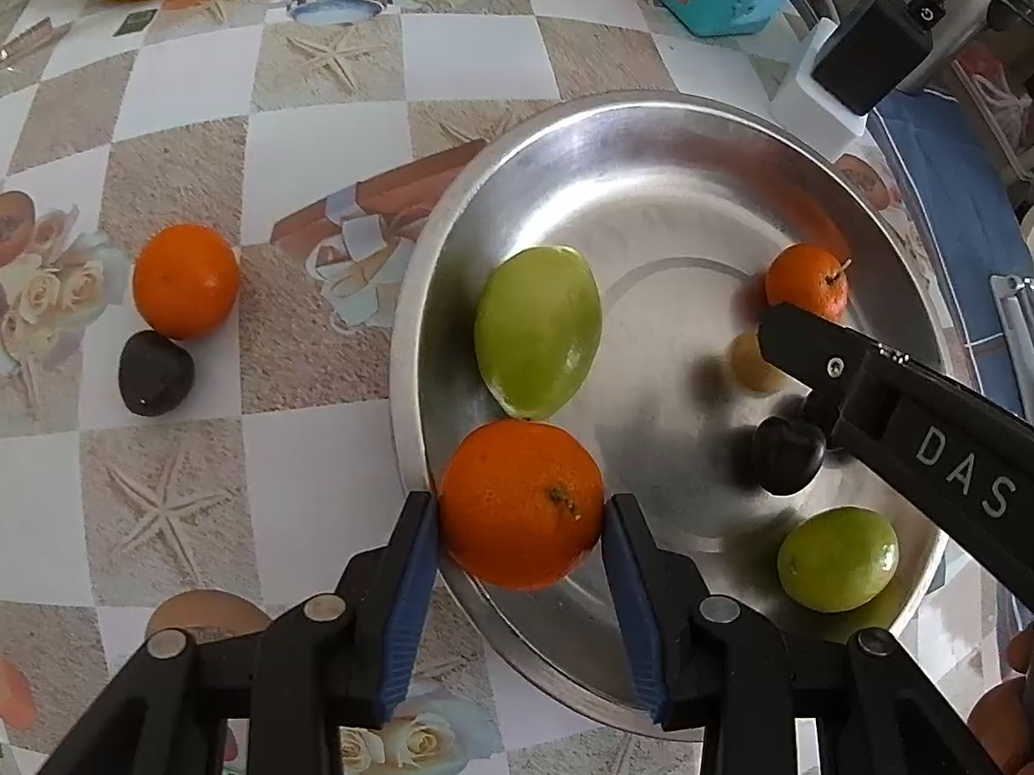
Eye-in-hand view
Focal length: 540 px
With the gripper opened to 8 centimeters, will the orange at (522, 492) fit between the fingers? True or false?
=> True.
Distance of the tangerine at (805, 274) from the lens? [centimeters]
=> 18.5 centimeters.
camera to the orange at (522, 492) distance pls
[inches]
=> 4.3 inches.
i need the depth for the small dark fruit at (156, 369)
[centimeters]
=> 13.8 centimeters.
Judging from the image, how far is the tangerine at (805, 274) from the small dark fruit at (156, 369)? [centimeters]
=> 22.9 centimeters.
